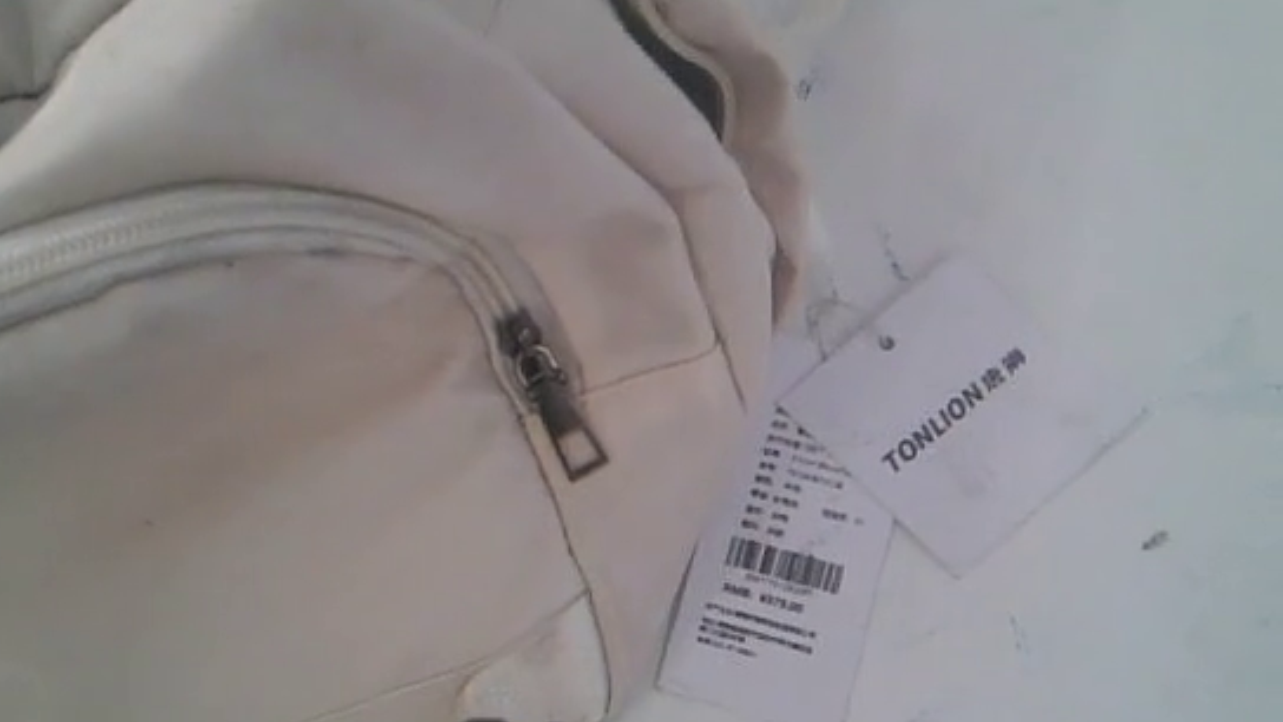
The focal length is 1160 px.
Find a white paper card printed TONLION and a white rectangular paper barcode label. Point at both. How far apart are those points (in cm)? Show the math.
White paper card printed TONLION: at (965, 414), depth ≈ 31.9 cm
White rectangular paper barcode label: at (777, 591), depth ≈ 31.2 cm
Gap across the image ≈ 7.1 cm
Depth gap = 31.9 - 31.2 = 0.7 cm
Distance = √(gap across the image² + depth gap²) = √(7.1² + 0.7²) = 7.1 cm
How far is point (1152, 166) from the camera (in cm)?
33.3
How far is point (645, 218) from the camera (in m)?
0.255
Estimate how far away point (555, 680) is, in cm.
26.5
